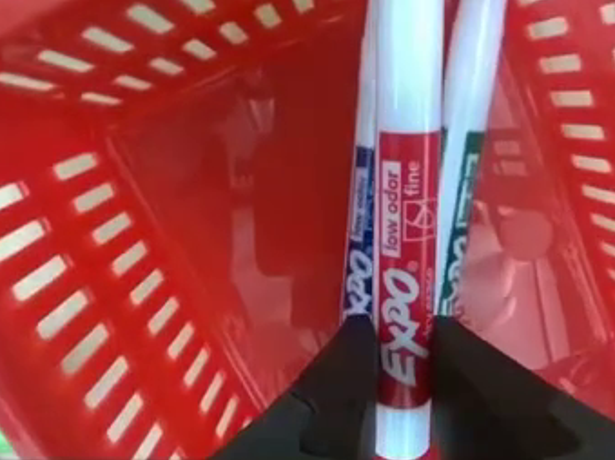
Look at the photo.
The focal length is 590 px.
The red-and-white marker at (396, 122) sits 9 cm from the camera.
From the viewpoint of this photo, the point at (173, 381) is 12 cm away.
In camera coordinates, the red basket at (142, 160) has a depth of 13 cm.
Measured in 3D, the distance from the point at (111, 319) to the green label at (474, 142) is 8 cm.
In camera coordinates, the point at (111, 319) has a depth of 11 cm.
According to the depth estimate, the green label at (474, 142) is 11 cm from the camera.
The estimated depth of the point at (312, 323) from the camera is 14 cm.
